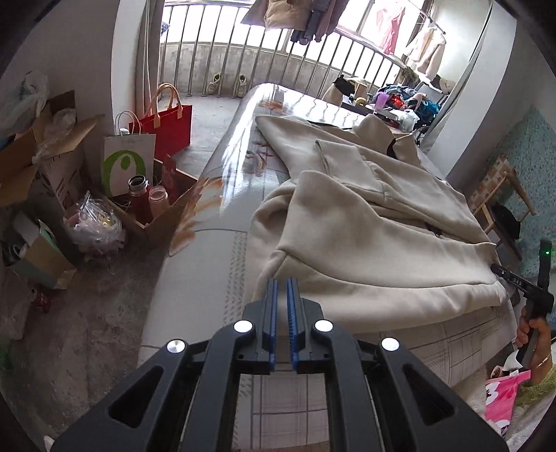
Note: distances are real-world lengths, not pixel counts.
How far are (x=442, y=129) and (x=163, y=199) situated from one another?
6.349 ft

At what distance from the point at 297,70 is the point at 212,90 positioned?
0.874 metres

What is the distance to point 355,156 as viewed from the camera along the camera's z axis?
0.270 m

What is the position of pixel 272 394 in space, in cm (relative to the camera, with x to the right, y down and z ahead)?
(-0.3, 9.5, 10.1)

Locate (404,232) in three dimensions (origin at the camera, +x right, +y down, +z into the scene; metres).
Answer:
(0.139, -0.003, 0.207)

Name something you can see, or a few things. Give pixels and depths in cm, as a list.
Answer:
- red bag (167,125): 82.8 cm
- flower-print table (222,216): 18.0 cm
- white paper bag (127,163): 63.1 cm
- large beige zip-up jacket (375,223): 19.4 cm

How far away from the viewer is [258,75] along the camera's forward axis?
1.663 m

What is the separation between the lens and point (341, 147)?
0.274m

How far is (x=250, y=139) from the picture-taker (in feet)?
0.904

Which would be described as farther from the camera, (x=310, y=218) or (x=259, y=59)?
(x=259, y=59)

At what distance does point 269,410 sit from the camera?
0.096 metres

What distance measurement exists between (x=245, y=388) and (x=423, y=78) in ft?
9.354

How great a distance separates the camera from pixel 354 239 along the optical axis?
17.3cm

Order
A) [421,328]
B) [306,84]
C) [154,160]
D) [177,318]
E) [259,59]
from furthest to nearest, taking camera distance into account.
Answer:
[306,84], [259,59], [154,160], [421,328], [177,318]

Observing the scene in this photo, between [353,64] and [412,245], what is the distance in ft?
7.975

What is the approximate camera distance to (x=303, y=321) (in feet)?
0.272

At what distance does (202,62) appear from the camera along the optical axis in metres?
1.418

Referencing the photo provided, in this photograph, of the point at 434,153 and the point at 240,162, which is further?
the point at 434,153
